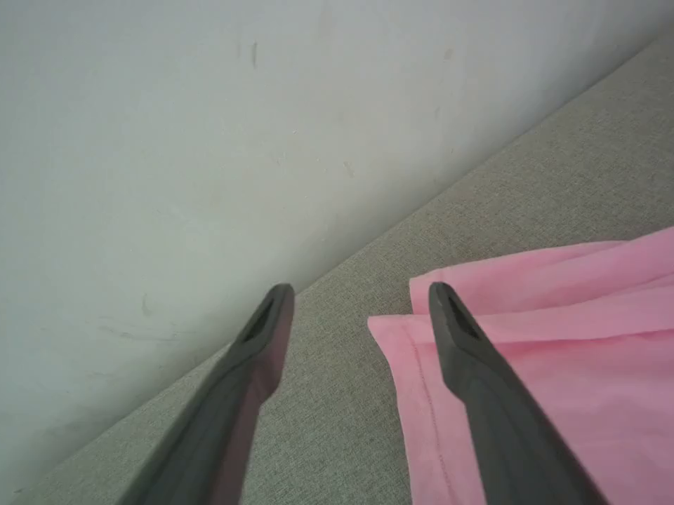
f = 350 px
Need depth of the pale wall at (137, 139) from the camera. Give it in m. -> Estimated at 0.241 m.
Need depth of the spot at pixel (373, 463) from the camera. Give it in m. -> Estimated at 0.191 m.
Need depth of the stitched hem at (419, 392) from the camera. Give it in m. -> Estimated at 0.202 m.
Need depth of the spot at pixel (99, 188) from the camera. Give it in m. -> Estimated at 0.256 m.
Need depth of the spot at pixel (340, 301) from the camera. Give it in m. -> Estimated at 0.268 m.
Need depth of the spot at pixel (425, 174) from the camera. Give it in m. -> Estimated at 0.370 m.
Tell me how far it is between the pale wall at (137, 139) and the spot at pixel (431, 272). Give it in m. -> Somewhere around 0.219 m.
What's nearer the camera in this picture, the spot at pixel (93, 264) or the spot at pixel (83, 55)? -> The spot at pixel (83, 55) is the nearer one.
